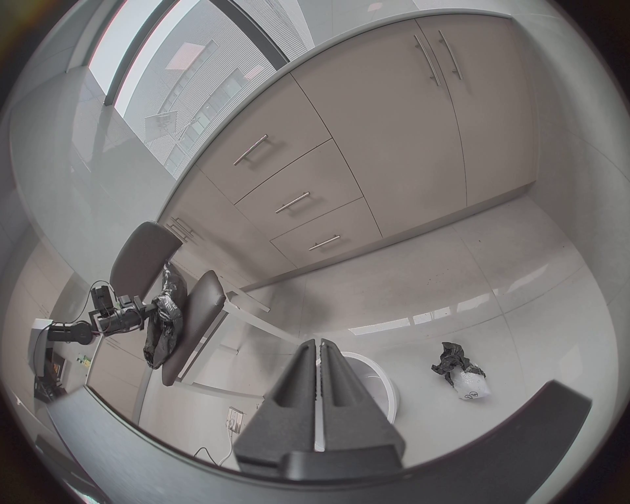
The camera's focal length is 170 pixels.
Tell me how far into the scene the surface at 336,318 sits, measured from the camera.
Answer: 698 mm
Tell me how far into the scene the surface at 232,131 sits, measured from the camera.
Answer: 421 mm
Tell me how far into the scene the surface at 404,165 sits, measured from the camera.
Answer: 458 mm
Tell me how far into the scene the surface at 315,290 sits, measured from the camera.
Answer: 877 mm
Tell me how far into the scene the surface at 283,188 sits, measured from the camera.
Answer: 563 mm
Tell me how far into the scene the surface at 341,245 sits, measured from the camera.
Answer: 739 mm
